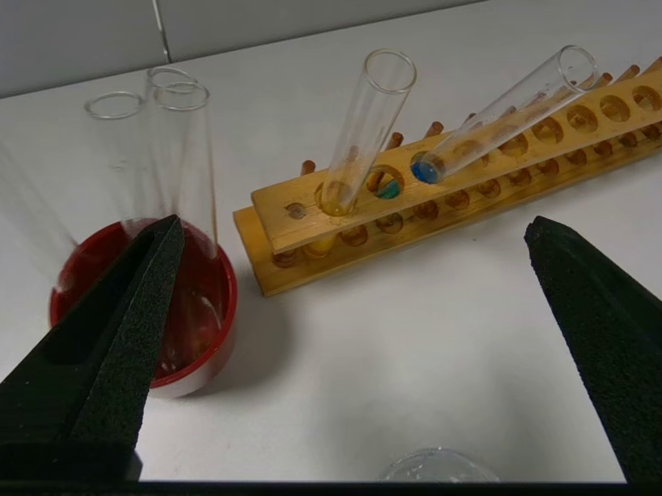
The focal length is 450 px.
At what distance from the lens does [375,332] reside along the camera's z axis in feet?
0.98

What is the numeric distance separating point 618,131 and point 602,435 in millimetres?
200

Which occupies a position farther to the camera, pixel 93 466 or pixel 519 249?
pixel 519 249

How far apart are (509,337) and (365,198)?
6.17 inches

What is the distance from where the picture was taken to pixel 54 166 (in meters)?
0.31

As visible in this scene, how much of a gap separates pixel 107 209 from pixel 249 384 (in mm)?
157

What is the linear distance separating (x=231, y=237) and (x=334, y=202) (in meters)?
0.11

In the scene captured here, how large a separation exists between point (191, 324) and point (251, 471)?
9.2 centimetres

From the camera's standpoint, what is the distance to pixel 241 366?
0.28 metres

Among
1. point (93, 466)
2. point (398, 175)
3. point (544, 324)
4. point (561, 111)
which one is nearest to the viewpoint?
point (93, 466)

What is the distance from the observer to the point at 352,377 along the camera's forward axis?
0.941 ft

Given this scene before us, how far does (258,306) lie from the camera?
29.5cm

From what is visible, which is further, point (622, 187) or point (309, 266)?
point (622, 187)

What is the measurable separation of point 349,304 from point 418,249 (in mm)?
68

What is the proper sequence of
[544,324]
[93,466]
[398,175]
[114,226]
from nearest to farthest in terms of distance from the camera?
[93,466]
[114,226]
[398,175]
[544,324]

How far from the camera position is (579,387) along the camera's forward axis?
30.7cm

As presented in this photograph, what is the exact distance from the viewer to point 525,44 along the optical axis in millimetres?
434

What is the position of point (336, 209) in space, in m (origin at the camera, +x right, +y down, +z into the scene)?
(0.002, -0.020, 0.229)

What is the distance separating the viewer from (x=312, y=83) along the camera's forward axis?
1.233 ft

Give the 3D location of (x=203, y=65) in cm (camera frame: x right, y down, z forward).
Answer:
(-10.7, -15.3, 36.7)

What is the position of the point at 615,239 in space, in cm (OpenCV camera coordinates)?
(22.8, -0.7, 36.0)

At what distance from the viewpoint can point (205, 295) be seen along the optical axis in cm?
25.4

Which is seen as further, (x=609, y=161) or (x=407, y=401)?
(x=609, y=161)
